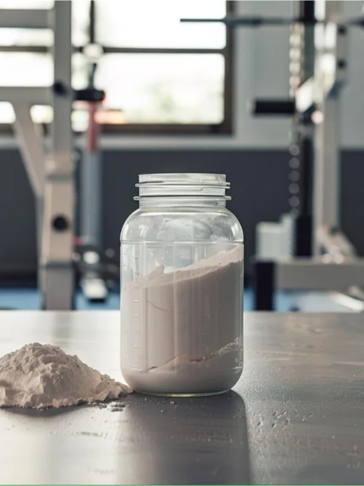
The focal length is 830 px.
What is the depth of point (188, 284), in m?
0.538
